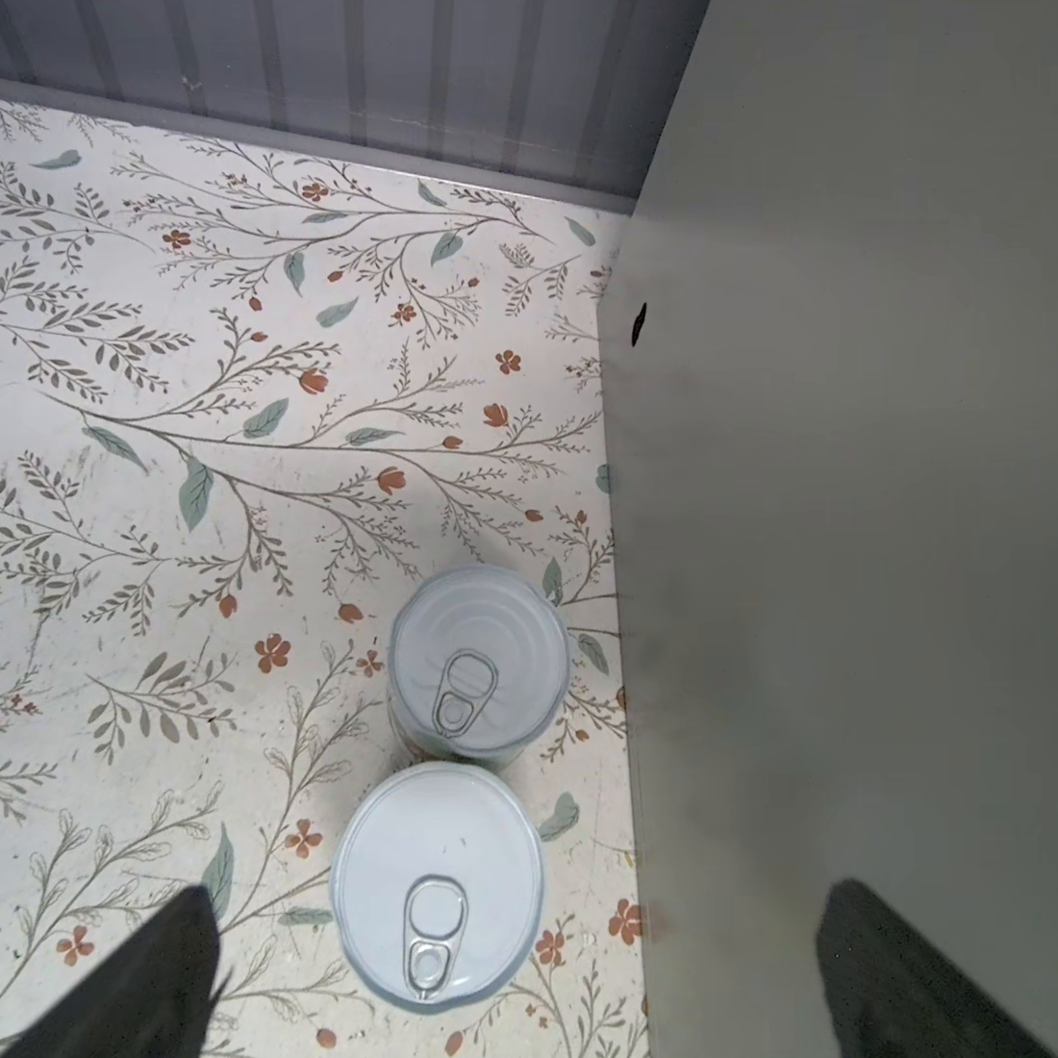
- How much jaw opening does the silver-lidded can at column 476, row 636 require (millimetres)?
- Approximately 74 millimetres.
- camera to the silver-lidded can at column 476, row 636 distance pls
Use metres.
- Approximately 0.266 metres.
